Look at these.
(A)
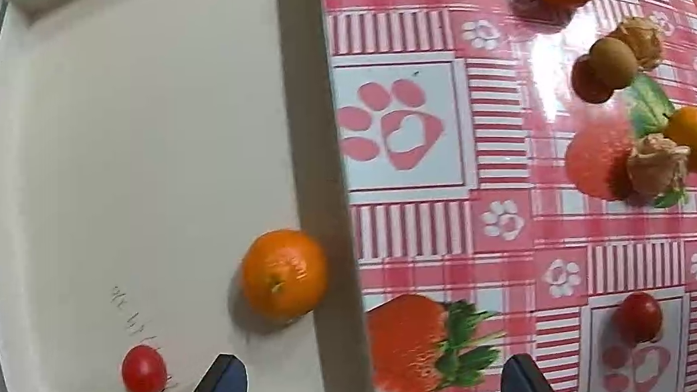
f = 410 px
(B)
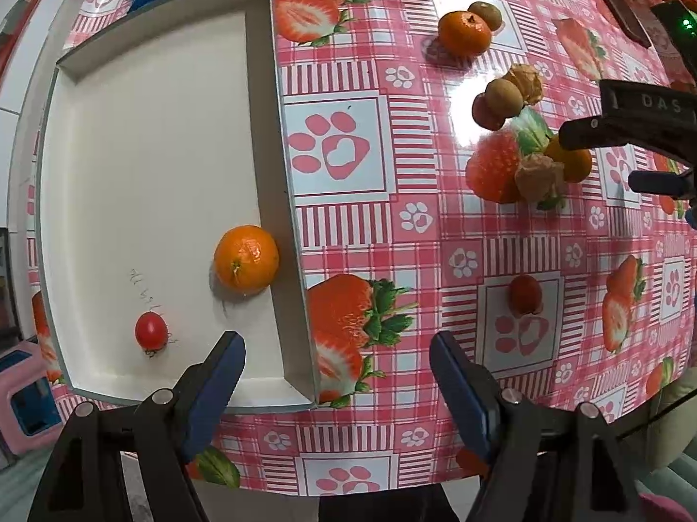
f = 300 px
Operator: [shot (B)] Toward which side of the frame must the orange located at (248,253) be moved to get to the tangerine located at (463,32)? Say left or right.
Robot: right
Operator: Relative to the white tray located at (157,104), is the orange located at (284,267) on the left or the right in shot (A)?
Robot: right
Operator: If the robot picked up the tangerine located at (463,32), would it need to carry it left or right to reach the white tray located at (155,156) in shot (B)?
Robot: left
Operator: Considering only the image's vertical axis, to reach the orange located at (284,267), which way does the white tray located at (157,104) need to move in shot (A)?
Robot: down
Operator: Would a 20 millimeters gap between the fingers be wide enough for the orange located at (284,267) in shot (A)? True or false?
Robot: false
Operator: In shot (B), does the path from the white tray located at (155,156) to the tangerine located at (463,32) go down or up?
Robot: up
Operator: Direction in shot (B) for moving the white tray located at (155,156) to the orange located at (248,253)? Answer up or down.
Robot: down
